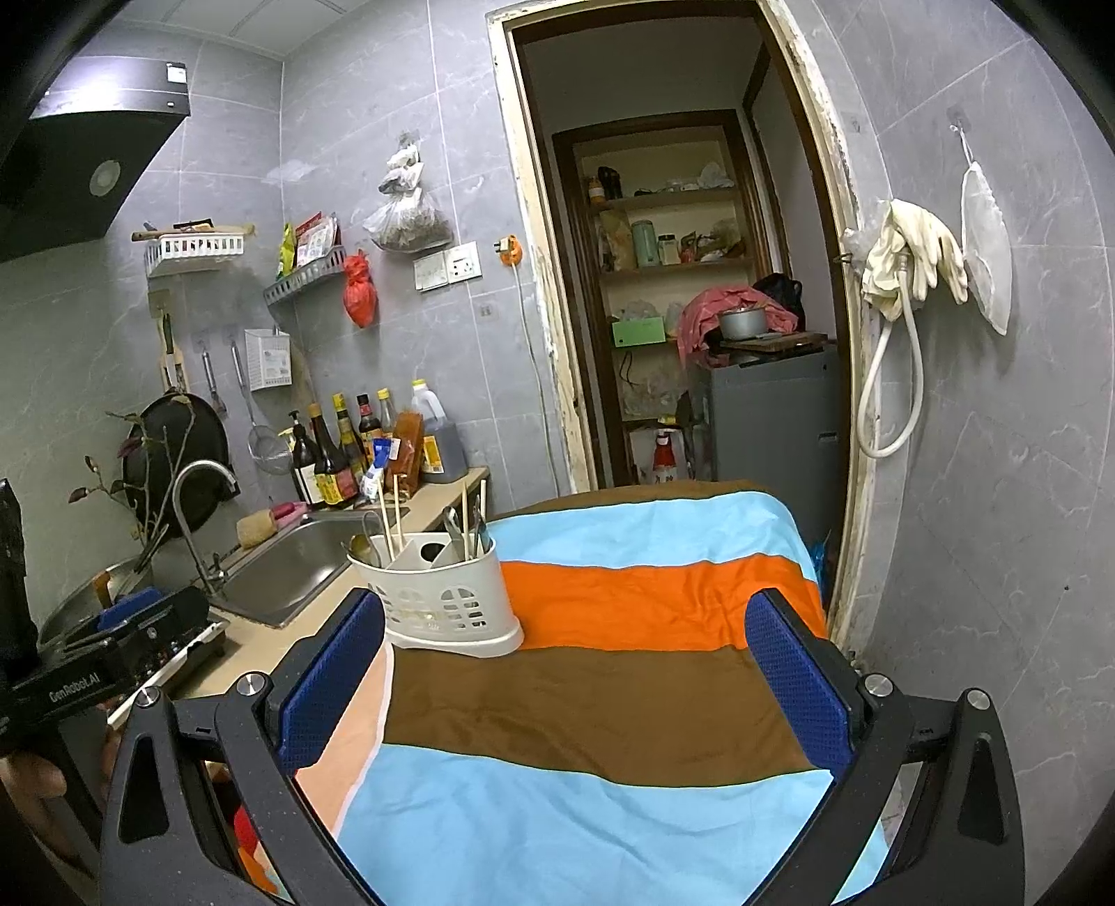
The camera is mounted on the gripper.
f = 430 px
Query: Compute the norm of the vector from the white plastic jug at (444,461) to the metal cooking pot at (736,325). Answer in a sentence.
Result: A string stretched from the white plastic jug at (444,461) to the metal cooking pot at (736,325) would measure 1.136 m.
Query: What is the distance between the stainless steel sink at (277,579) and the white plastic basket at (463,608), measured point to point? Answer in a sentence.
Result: The distance separating the stainless steel sink at (277,579) and the white plastic basket at (463,608) is roughly 0.685 m.
